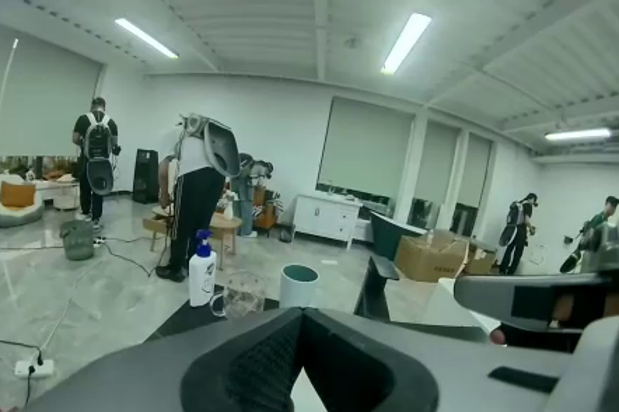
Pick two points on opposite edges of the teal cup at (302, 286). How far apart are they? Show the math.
Real size ≈ 7.2 cm
Endpoints: (280, 284), (316, 288)
Size in the image = √((316 - 280)² + (288 - 284)²) = 36 px
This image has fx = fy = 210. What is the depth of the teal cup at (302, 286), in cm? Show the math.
Distance = focal length × real size / size in the image = 210 × 7.2 / 36 = 42.0 cm
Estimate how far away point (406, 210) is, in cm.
359.2
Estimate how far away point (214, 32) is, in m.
2.403
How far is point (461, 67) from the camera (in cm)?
207.3
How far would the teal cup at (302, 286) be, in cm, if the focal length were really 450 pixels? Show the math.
Distance = focal length × real size / size in the image = 450 × 7.2 / 36 = 90.0 cm
